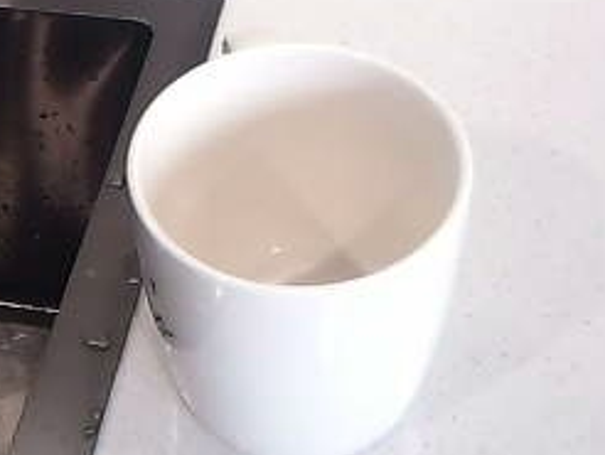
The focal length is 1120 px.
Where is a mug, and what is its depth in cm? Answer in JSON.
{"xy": [296, 175], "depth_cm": 33.4}
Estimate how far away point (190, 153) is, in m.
0.309
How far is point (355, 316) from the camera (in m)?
0.260
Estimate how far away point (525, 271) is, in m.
0.361
